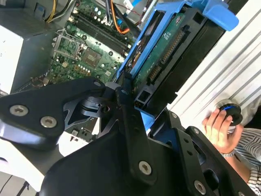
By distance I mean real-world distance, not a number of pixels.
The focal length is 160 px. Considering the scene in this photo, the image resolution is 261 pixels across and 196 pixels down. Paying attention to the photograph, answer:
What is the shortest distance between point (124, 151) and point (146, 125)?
2.35 inches

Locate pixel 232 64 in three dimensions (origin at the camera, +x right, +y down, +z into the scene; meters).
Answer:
(0.266, -0.084, 0.416)

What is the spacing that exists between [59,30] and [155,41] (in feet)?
1.101

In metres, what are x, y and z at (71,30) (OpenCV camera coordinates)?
(-0.144, -0.163, 0.392)

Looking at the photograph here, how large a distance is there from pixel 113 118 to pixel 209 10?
8.6 cm

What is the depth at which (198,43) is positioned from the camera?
0.104 meters

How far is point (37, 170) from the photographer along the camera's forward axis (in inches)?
2.40

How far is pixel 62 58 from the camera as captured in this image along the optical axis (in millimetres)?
426

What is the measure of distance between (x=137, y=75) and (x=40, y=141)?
10.1 cm

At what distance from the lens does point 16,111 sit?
2.63 inches

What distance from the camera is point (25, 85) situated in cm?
37.6

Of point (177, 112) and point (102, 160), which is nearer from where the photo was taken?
point (102, 160)

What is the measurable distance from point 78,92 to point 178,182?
71mm

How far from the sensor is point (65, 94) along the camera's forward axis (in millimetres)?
90

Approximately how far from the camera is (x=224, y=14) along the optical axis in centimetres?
9.3

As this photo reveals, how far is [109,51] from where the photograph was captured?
0.411 meters

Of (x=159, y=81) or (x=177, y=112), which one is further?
(x=177, y=112)

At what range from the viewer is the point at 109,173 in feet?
0.211

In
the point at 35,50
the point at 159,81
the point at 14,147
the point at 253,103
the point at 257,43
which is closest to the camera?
the point at 14,147

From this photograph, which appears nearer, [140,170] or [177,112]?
[140,170]

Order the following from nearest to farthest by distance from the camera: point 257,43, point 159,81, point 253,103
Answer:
point 159,81, point 257,43, point 253,103

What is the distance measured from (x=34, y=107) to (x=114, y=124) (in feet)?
0.147

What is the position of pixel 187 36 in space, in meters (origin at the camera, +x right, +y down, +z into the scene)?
(0.037, -0.039, 0.104)
